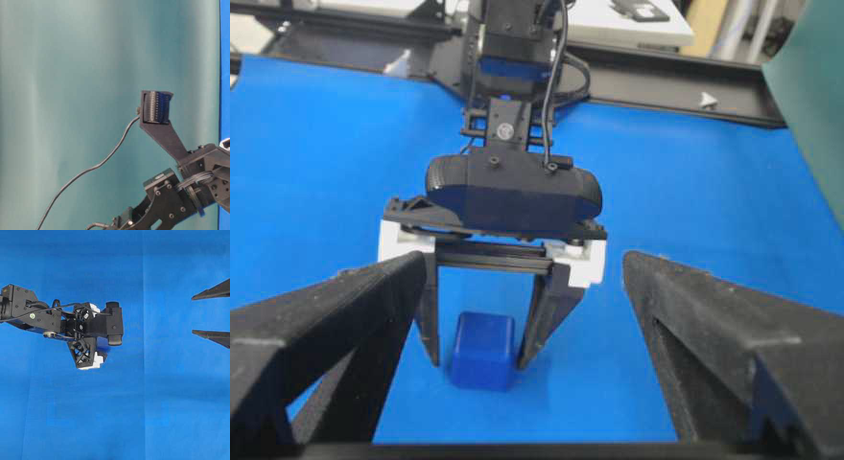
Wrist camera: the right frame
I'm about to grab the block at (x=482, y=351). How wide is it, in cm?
Approximately 4.2cm.
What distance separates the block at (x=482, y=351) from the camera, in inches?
I'd say 16.5in.
